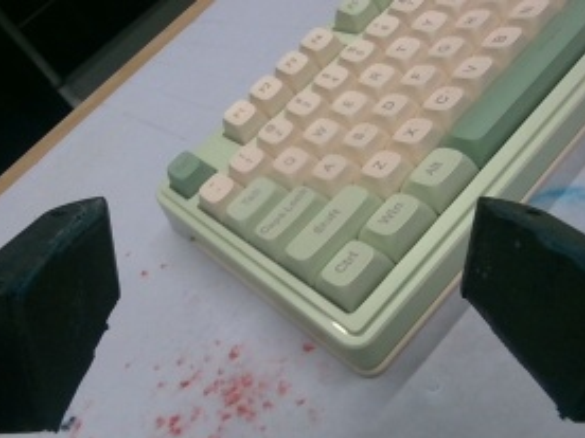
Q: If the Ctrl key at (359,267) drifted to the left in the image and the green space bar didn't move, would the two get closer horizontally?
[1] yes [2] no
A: [2]
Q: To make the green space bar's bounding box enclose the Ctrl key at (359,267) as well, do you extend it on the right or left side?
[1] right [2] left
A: [2]
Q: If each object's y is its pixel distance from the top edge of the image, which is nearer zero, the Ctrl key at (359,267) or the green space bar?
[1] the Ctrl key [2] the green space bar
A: [2]
